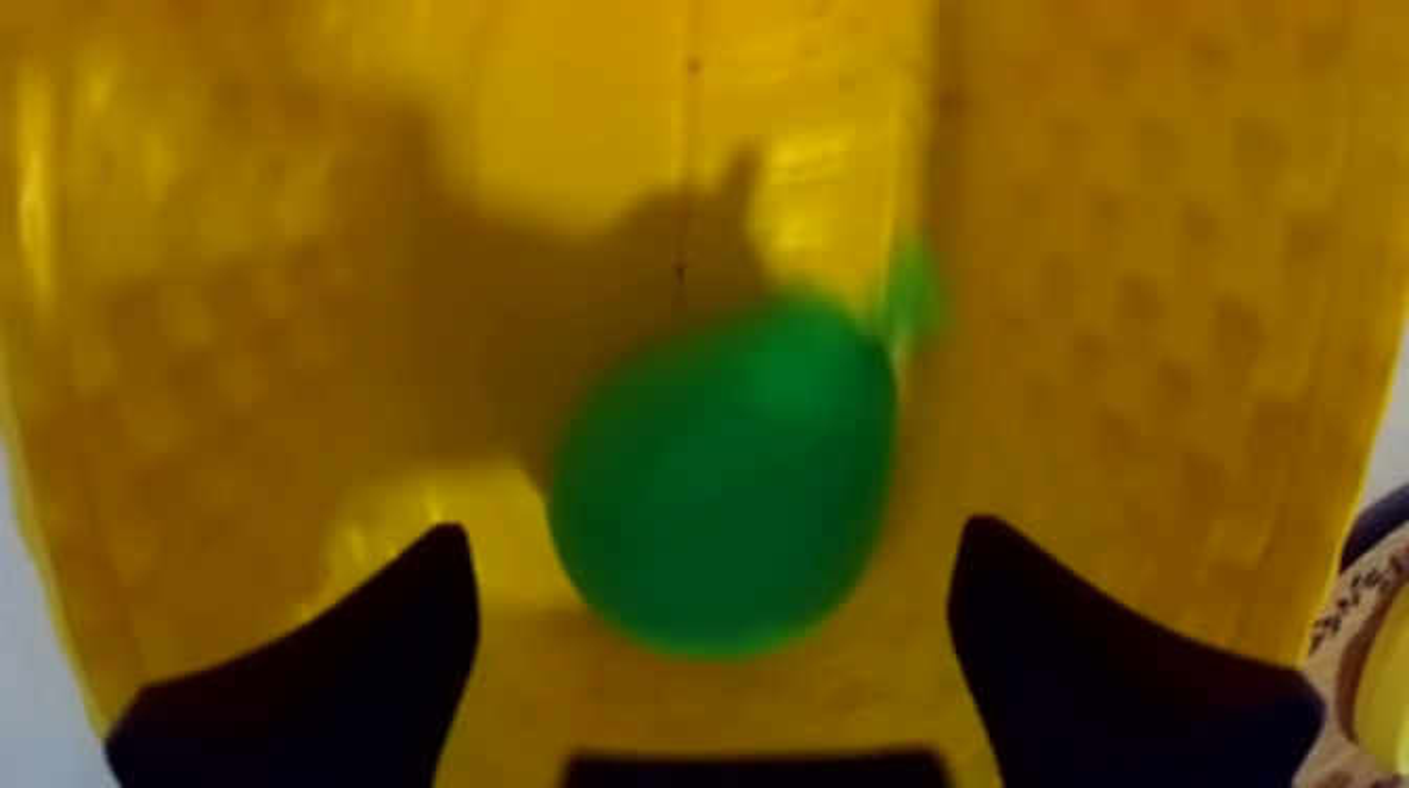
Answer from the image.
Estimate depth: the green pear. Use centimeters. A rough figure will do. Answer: approximately 18 cm
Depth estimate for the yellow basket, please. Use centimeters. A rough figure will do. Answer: approximately 12 cm
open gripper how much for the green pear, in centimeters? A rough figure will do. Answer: approximately 9 cm
